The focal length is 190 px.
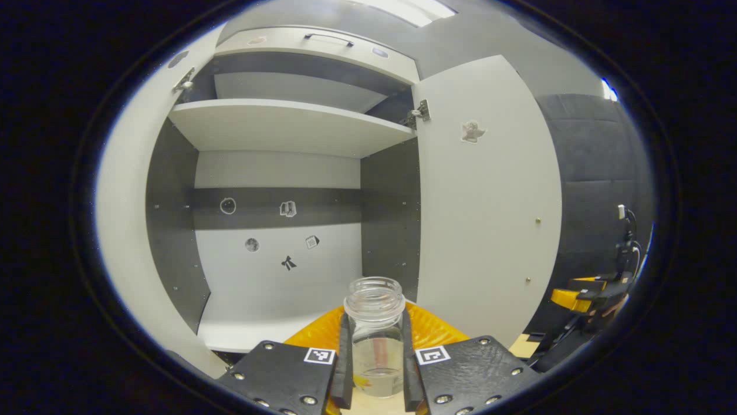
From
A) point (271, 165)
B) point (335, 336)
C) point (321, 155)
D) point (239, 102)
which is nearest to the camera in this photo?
point (335, 336)

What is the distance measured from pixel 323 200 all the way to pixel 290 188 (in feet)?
0.34

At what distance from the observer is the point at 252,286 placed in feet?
1.34

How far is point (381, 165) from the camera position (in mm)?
512

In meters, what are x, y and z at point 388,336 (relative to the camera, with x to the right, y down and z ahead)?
(0.013, 0.092, 0.091)

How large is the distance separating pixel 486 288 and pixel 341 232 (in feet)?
1.42

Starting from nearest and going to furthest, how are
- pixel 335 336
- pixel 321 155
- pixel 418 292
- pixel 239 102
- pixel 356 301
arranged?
pixel 335 336 < pixel 356 301 < pixel 239 102 < pixel 418 292 < pixel 321 155

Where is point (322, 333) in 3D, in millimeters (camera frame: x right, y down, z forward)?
(-29, 89, 89)

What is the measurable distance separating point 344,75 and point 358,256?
59.4 centimetres

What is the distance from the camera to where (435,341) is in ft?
0.24

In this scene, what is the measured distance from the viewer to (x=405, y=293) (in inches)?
16.64

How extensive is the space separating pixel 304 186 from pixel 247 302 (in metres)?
0.43

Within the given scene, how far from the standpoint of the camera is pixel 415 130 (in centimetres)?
39.2

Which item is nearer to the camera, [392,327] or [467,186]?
[392,327]

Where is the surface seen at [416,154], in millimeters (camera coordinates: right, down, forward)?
(109, -135, 397)

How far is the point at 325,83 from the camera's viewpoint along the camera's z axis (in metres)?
0.37

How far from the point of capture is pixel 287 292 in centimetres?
45.9

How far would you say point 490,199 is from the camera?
9.99 inches

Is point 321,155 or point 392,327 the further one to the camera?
point 321,155

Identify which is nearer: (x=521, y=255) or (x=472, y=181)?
(x=521, y=255)

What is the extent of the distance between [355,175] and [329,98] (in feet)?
0.97

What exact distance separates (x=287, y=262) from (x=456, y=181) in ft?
1.57

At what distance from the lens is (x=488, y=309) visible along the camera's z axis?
23.2 centimetres
